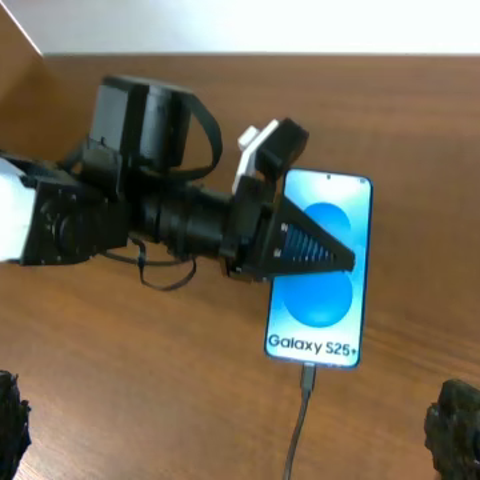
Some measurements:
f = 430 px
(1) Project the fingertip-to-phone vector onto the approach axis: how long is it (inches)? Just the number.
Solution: 8.4
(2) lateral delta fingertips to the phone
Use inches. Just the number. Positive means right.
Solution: 2.6
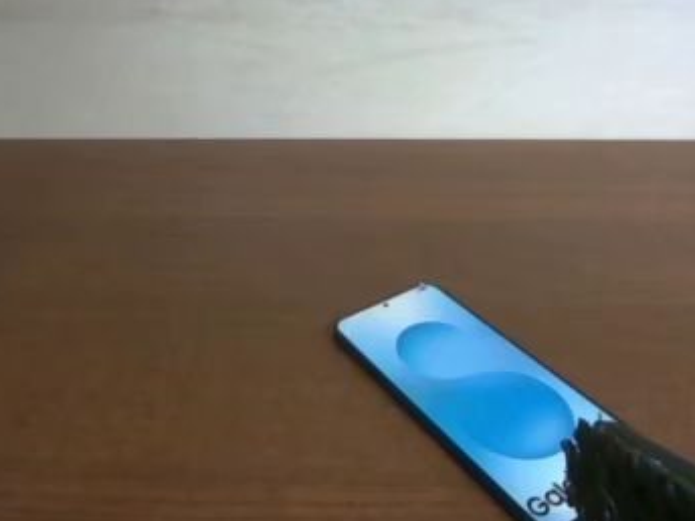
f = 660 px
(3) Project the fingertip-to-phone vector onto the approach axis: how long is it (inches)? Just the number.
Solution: 6.9
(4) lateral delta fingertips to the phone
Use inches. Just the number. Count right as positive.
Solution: 4.3
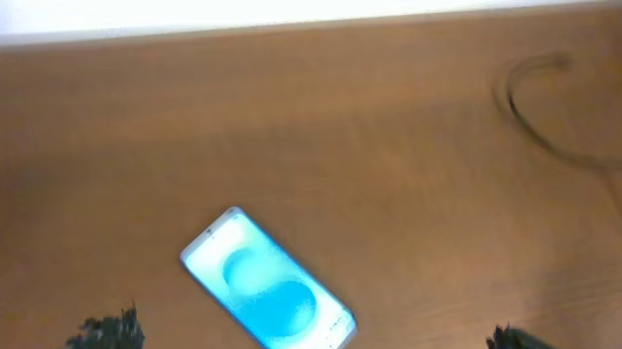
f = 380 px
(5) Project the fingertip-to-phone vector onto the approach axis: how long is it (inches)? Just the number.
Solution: 8.3
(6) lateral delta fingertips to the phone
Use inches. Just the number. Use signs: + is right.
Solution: -1.8
